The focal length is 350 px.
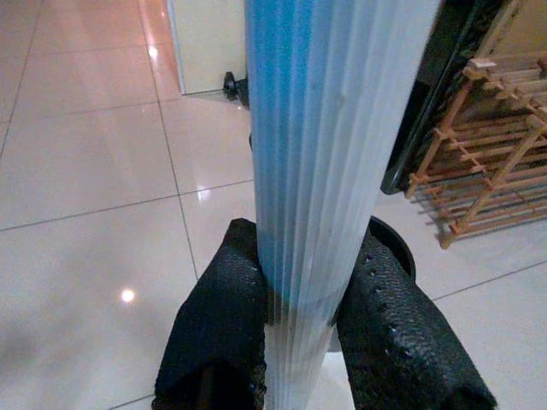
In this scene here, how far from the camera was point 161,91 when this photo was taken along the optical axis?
1364 millimetres

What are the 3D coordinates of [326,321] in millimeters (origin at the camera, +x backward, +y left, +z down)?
(-82, -13, 29)

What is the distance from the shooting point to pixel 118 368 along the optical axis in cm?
73.3

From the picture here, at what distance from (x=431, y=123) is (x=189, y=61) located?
0.881 meters

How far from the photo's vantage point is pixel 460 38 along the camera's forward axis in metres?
0.739

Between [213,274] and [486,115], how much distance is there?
107.0 cm

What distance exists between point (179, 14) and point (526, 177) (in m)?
1.151

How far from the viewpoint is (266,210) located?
61 millimetres

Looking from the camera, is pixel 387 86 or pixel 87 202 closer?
pixel 387 86

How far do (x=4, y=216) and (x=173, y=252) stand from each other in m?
0.500

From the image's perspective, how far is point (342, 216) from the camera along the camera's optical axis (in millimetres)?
57

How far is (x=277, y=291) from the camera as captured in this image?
72 millimetres

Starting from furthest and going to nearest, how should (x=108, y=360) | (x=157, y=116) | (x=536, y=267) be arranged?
(x=157, y=116)
(x=536, y=267)
(x=108, y=360)

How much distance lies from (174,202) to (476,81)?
84.1 centimetres

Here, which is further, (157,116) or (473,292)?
(157,116)

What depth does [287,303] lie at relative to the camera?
7.3cm

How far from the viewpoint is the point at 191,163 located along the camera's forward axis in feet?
3.638

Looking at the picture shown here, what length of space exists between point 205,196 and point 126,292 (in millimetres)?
342

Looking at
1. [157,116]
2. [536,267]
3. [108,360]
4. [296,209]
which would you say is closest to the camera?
[296,209]

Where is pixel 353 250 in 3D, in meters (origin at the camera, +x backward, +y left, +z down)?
(-0.065, -0.015, 0.009)

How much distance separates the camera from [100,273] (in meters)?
0.856

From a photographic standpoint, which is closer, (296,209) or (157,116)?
(296,209)

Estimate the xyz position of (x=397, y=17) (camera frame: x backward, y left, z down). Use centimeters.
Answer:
(-5.1, -1.8, -2.7)
